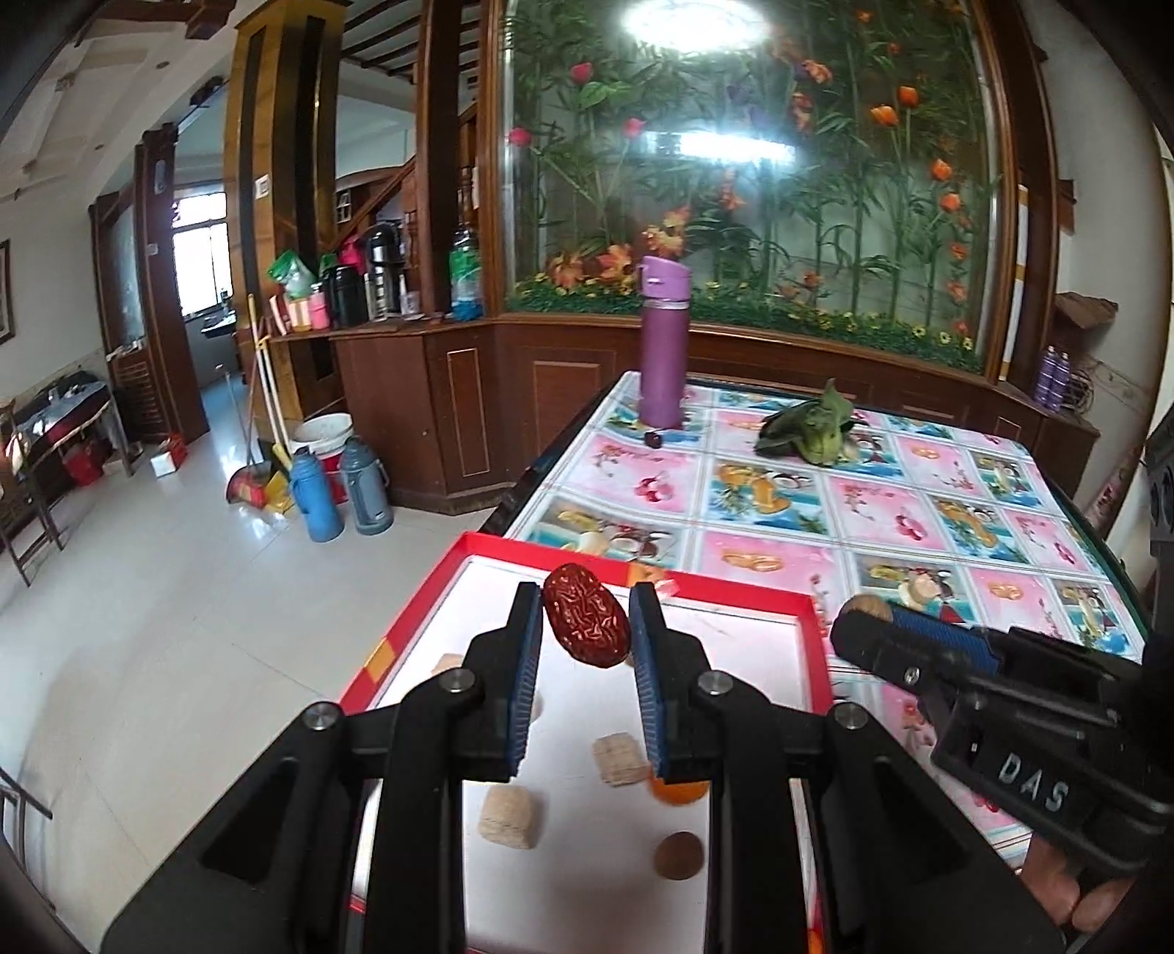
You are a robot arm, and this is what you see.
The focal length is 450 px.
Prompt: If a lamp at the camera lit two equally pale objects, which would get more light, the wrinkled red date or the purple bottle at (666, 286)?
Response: The wrinkled red date.

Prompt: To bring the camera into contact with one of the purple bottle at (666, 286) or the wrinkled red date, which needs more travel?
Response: The purple bottle.

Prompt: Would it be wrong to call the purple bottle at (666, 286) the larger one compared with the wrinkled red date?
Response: No.

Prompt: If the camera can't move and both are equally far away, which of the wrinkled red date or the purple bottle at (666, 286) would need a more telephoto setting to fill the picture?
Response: The wrinkled red date.

